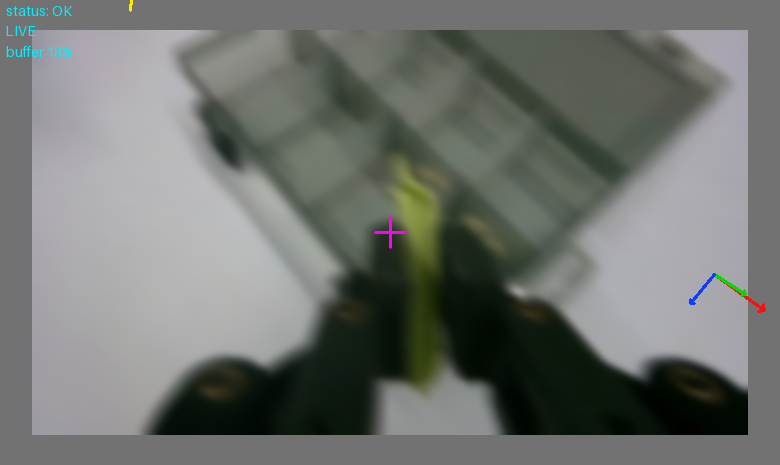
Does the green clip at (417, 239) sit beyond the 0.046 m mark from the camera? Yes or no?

Yes

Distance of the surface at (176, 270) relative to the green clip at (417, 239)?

Close to 0.152 m.

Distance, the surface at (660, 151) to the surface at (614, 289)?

~0.101 m

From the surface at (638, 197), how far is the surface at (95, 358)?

0.297 m or so.

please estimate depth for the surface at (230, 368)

Roughly 0.060 m from the viewpoint.

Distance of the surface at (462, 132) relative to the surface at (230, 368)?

Somewhere around 0.198 m.

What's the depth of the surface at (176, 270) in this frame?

Somewhere near 0.185 m.

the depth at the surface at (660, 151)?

0.227 m or so.

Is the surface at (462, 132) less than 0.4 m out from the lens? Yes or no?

Yes

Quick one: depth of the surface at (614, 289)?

Approximately 0.193 m.

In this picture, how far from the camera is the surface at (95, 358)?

0.168 m from the camera.

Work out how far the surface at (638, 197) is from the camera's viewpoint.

Maybe 0.214 m.

